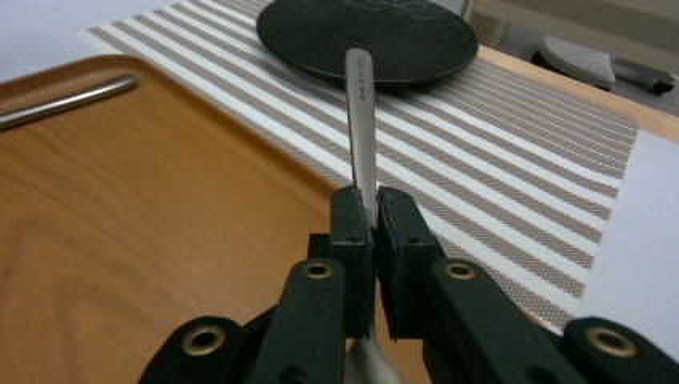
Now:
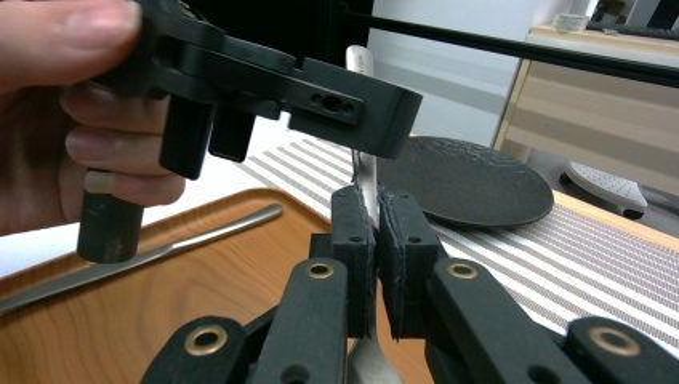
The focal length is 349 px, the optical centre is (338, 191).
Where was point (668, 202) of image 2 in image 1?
[637, 77]
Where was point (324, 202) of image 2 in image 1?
[198, 70]
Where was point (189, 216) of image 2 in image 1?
[4, 92]
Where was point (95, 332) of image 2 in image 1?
out of view
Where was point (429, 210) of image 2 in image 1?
[324, 71]
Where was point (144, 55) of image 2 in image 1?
moved
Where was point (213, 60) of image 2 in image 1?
moved
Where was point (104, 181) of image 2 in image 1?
out of view
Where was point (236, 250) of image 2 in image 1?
[62, 131]
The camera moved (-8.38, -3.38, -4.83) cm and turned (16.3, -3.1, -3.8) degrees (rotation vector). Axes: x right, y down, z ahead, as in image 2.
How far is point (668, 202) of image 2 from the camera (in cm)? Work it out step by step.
Match in image 1: (637, 77)
Lens distortion: small
Without the rotation = (637, 77) rotated by (-16.3, 3.1, 3.8) degrees = (661, 198)
Shift in x = 661 - 668 = -7 px, too small to triangulate
Depth ≈ 166.8 cm
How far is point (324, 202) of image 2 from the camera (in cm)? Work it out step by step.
Match in image 1: (198, 70)
Lens distortion: small
Without the rotation = (198, 70) rotated by (-16.3, 3.1, 3.8) degrees = (231, 167)
Shift in x = 231 - 324 = -93 px
Pixels from centre = 231 - 338 = -107 px
Depth = (focal length × move right - pixels from centre × move ahead) / shift = (349 × (-8.38) - (-107) × (-4.83)) / (-93) = (-2924.62 - 516.81) / (-93) = -3441.43 / (-93) = 37.0 cm
